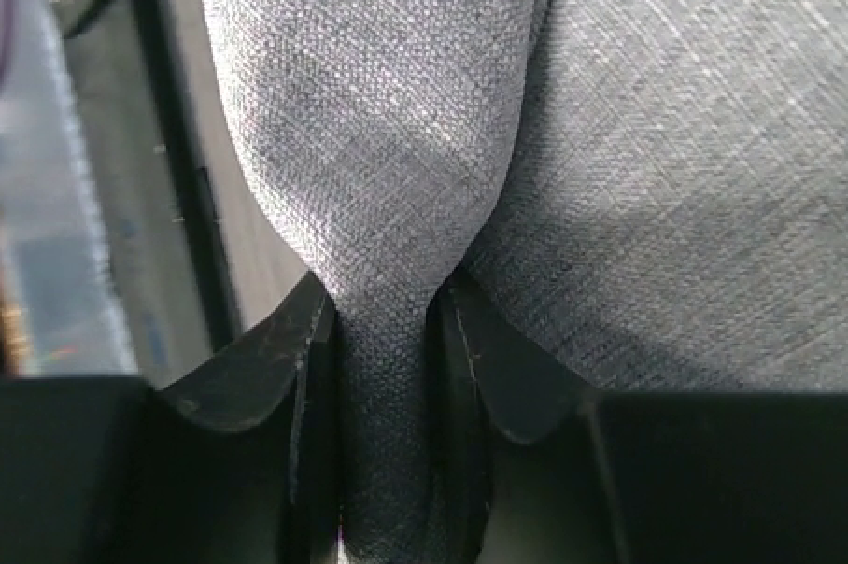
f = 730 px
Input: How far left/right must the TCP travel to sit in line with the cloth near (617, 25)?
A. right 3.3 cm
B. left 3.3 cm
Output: A
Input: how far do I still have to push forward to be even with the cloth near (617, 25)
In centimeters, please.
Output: 0.6 cm
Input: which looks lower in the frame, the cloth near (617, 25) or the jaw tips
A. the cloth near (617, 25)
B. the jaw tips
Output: B
